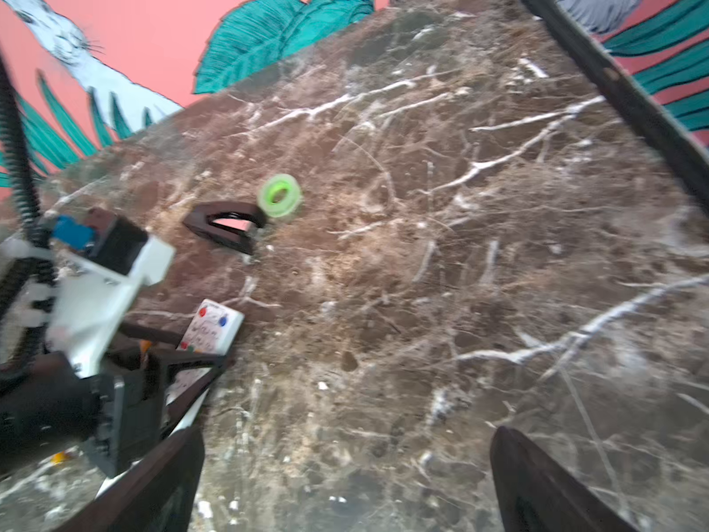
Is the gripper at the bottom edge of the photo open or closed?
Open
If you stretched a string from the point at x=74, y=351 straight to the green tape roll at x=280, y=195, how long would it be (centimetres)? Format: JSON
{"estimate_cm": 24.1}
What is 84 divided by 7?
12
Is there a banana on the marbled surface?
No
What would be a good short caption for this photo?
Robot arm and small objects on a marbled tabletop
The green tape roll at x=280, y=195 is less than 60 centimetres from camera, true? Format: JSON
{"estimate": true}
